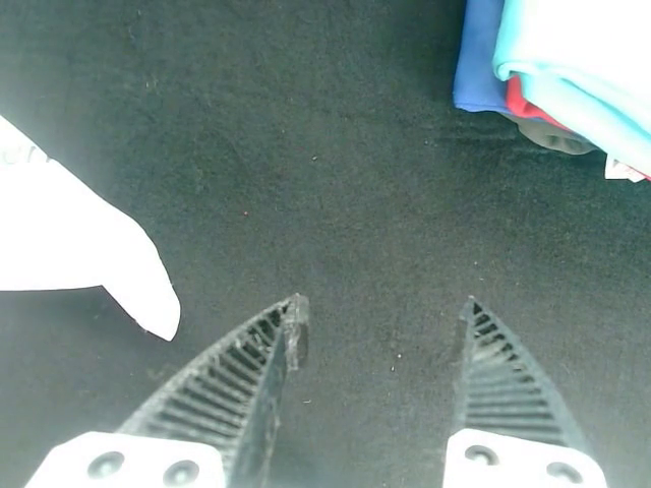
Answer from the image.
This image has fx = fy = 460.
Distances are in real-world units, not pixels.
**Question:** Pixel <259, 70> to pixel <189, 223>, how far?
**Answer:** Close to 94 mm.

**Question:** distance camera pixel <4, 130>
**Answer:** Depth: 238 mm.

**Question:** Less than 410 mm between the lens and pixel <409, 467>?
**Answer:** Yes

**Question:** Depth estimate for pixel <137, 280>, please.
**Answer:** It's about 237 mm away.

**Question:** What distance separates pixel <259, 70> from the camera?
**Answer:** The camera is 257 mm from pixel <259, 70>.

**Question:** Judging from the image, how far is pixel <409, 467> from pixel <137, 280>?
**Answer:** Just about 171 mm.

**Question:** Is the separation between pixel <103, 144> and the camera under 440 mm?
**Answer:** Yes

